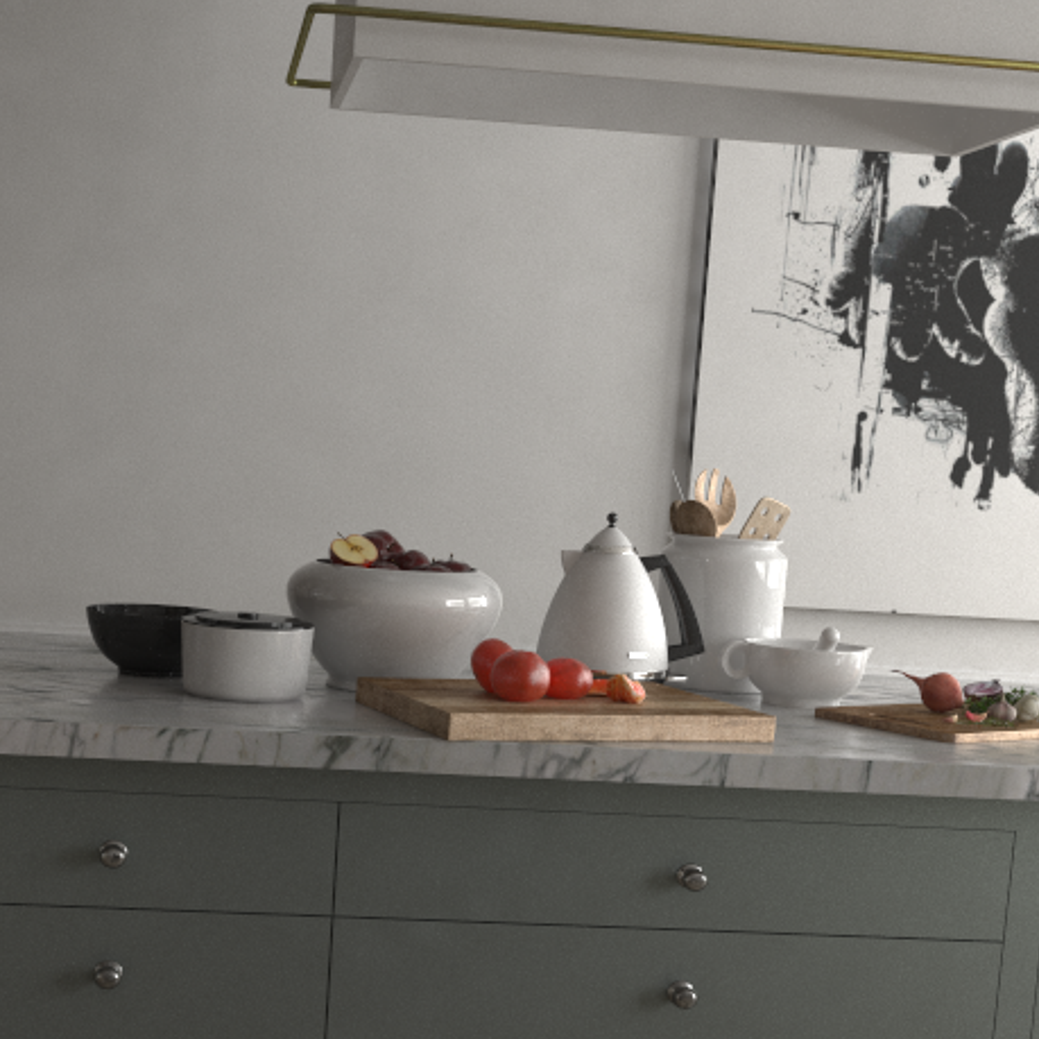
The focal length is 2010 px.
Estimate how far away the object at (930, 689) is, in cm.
255.8
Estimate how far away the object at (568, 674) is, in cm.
231.1
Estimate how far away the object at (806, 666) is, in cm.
264.1
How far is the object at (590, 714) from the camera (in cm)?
233.3
